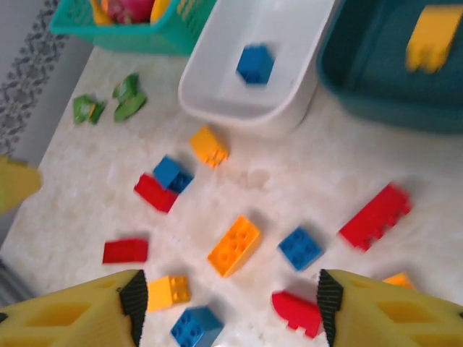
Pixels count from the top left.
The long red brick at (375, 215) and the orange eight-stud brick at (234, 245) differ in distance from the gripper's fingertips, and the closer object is the long red brick.
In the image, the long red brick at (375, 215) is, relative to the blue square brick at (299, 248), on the right.
